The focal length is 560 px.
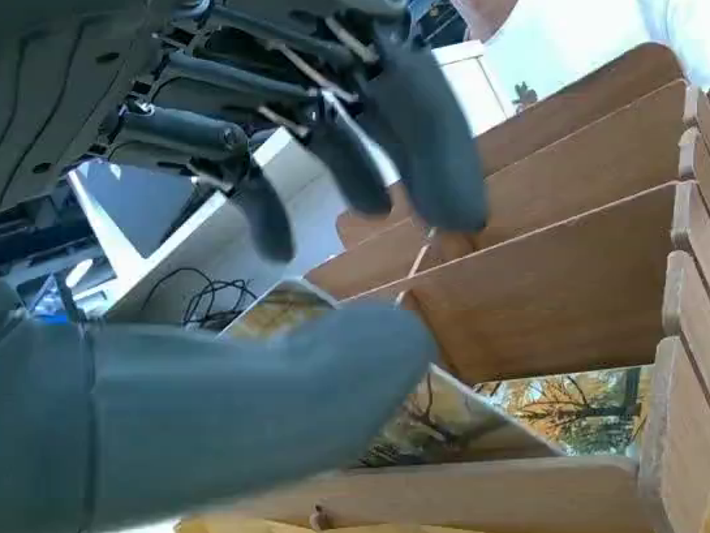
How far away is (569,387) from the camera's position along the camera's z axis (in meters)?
0.15

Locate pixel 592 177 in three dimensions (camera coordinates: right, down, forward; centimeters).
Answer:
(8.1, -3.0, 18.9)

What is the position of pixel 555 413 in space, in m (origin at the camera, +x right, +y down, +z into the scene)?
(0.054, 0.040, 0.148)

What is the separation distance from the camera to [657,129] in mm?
172

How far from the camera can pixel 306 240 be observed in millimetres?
814

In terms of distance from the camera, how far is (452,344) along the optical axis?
7.61 inches

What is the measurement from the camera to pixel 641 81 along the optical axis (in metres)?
0.19

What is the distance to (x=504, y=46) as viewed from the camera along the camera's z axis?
79.3 cm

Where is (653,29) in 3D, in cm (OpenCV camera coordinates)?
(36.7, -29.2, 67.5)

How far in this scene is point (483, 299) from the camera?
17.7 centimetres

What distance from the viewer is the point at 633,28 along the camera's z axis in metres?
0.68

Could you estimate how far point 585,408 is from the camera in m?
0.14
